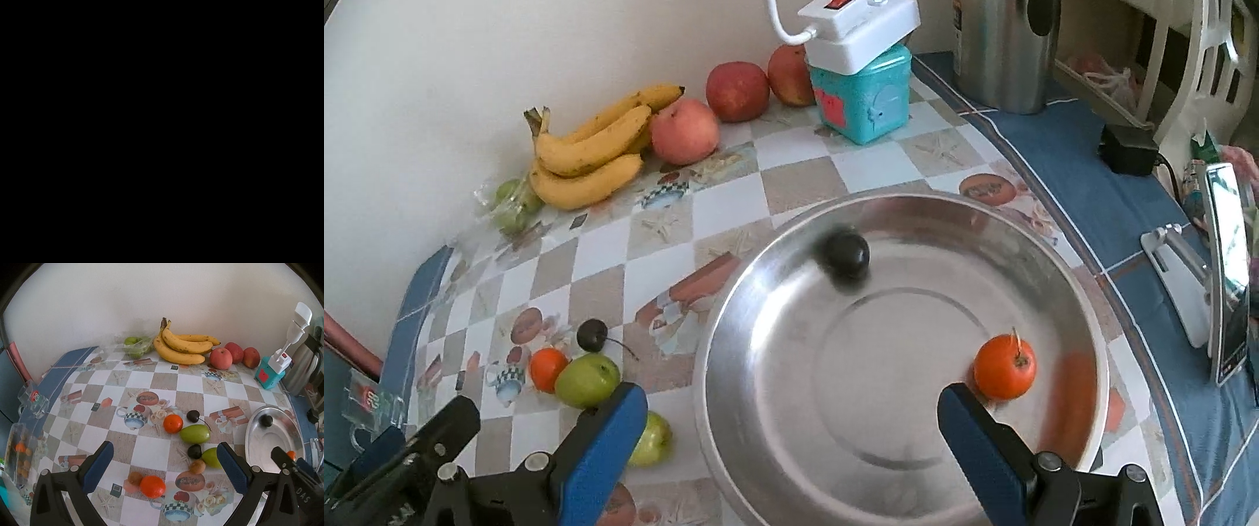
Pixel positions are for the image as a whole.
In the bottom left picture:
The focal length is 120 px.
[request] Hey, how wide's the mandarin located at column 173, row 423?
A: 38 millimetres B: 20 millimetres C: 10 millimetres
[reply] A: 38 millimetres
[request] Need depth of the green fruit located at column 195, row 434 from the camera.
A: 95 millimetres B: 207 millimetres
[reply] B: 207 millimetres
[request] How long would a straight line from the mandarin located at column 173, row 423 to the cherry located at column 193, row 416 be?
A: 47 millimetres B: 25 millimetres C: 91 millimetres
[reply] A: 47 millimetres
